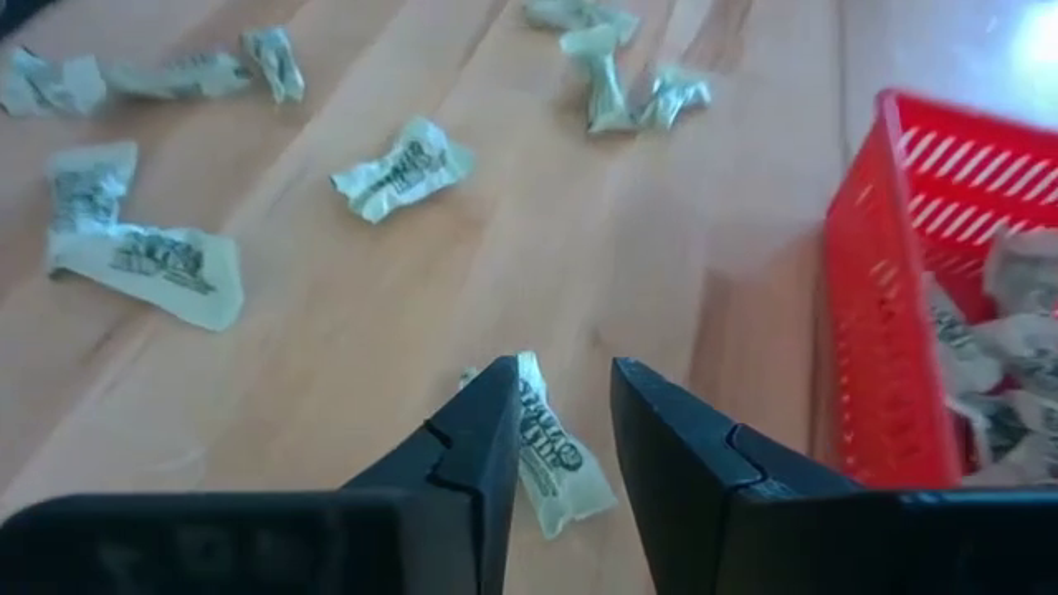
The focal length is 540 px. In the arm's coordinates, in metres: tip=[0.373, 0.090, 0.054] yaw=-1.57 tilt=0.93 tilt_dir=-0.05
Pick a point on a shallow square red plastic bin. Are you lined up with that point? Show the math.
Shallow square red plastic bin: at (953, 174)
Spot straight below the gripper: (549, 460)
Error right in the image ≈ 0.158 m
Error up in the image ≈ 0.107 m
Image right, in the arm's axes = (cos(yaw), sin(yaw)) = (cos(-1.57), sin(-1.57)) = (0.001, -1.000)
Image up, in the arm's axes = (-sin(yaw), cos(yaw)) = (1.000, 0.001)
Move = error right × image right + error up × image up = 0.158 × (0.001, -1.000) + 0.107 × (1.000, 0.001) = (0.107, -0.158) m
New position = tip + move = (0.373, 0.090) + (0.107, -0.158) = (0.480, -0.068) m
Length of the move = √(0.107² + (-0.158)²) = 0.191 m
Lined up (within 0.02 m)? 0.191 ≥ 0.02, so no
